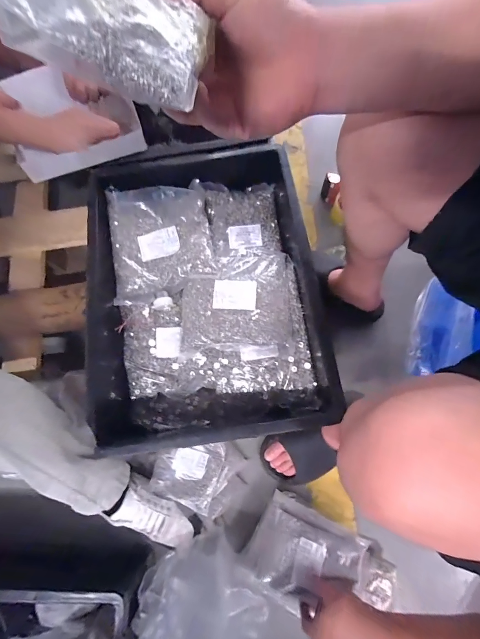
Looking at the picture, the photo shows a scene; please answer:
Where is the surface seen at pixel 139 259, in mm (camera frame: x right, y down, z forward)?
(-174, -104, 518)

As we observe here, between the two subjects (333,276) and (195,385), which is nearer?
(195,385)

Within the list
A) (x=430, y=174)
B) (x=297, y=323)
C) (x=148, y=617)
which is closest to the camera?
(x=430, y=174)

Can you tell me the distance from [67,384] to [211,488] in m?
0.358

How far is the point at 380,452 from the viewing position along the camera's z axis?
0.238 meters

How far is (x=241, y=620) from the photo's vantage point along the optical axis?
1.684ft

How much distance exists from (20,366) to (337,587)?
0.729 m

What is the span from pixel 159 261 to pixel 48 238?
1.168ft

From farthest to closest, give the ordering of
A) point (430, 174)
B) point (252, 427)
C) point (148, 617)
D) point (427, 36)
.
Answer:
point (148, 617) → point (252, 427) → point (430, 174) → point (427, 36)

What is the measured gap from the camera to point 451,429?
8.84 inches

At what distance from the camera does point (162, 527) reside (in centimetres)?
58.0

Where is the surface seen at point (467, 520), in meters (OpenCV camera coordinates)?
(0.158, 0.139, 0.206)

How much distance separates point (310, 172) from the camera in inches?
31.92

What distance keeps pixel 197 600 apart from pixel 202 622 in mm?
40

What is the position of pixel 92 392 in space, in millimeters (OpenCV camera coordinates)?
(-246, 121, 495)

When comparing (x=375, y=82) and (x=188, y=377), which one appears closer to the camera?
(x=375, y=82)

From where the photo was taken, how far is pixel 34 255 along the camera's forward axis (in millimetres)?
690

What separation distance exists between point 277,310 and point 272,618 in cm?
56.2

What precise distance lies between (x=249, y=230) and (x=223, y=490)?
541 mm

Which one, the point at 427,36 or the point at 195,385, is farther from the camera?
the point at 195,385

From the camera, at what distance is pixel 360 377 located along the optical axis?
680 millimetres

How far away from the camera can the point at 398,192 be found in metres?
0.339

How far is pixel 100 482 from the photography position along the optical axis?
1.700ft
